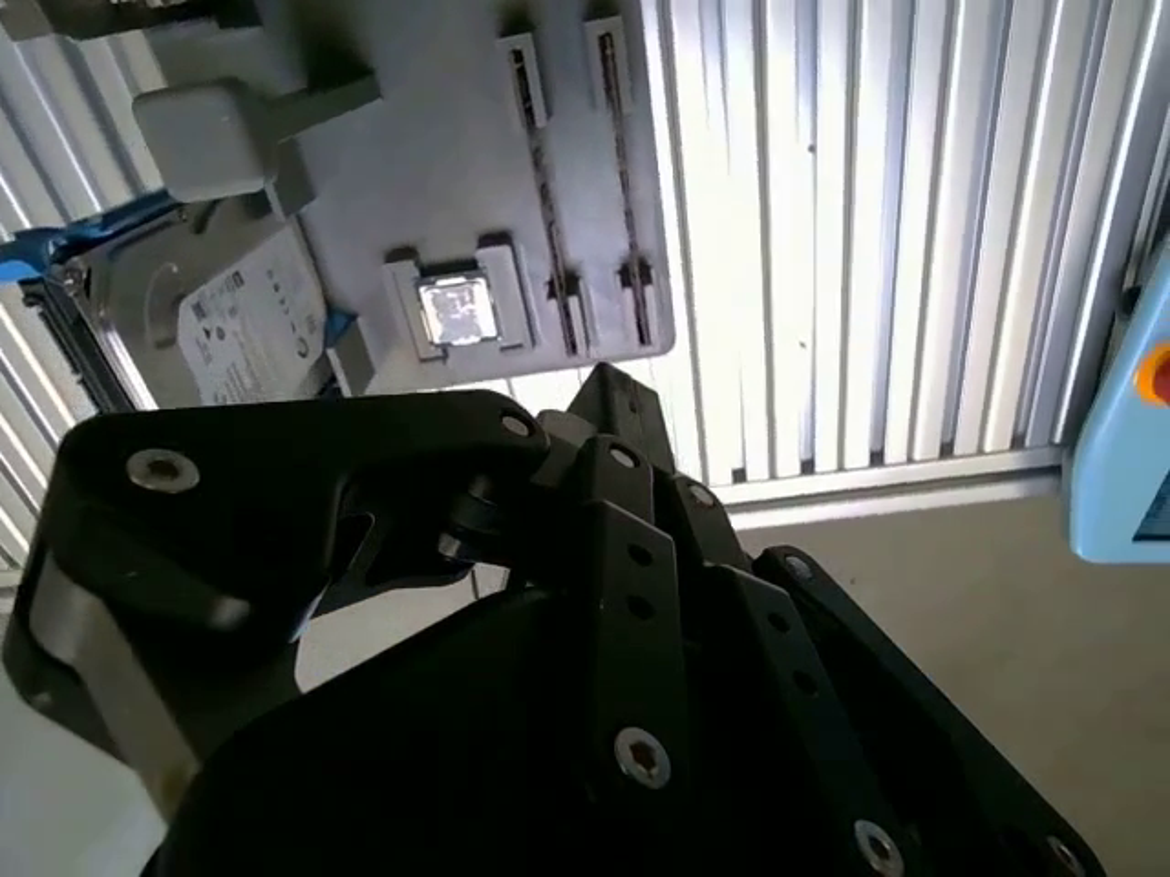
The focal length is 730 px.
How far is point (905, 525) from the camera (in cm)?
45.1
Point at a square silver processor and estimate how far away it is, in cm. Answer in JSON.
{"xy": [457, 300], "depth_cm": 35.2}
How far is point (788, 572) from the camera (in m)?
0.113
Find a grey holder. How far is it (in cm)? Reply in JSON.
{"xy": [222, 141], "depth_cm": 19.7}
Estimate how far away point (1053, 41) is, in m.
0.305
